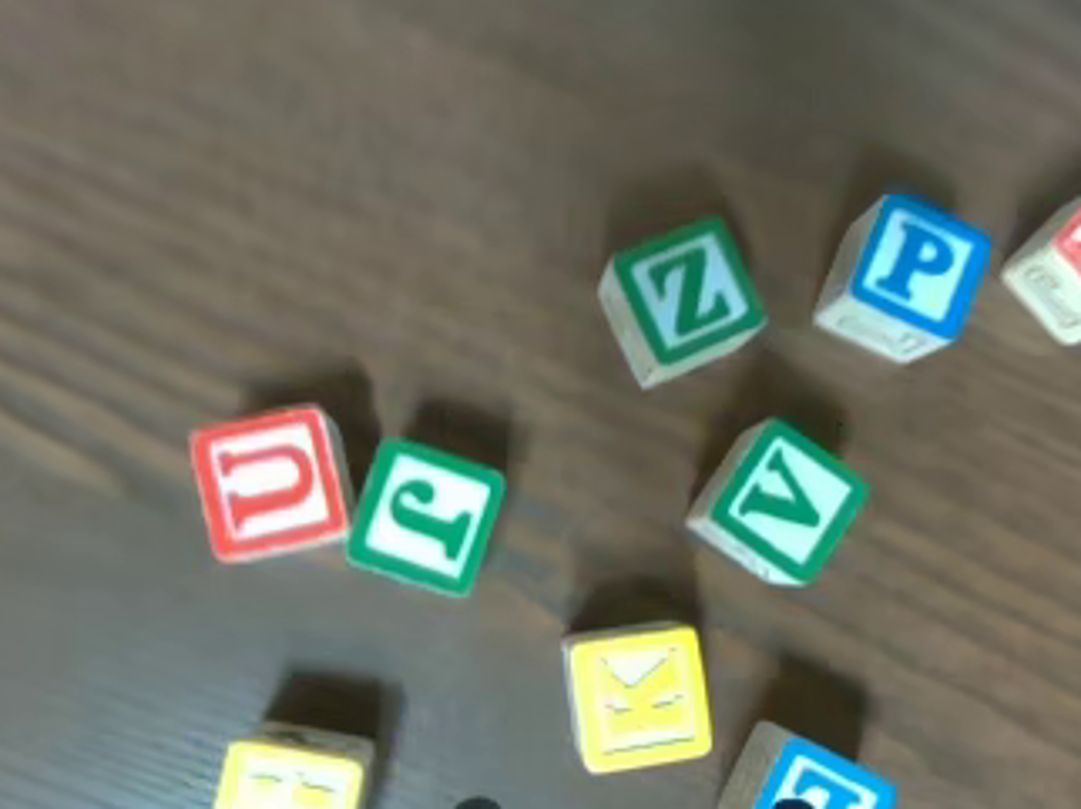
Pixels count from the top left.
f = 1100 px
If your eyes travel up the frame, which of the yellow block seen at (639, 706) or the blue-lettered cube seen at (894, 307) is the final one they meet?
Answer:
The blue-lettered cube.
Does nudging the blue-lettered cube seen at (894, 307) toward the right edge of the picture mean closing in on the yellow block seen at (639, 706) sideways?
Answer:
No.
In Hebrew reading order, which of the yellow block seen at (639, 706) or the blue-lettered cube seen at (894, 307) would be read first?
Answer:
The blue-lettered cube.
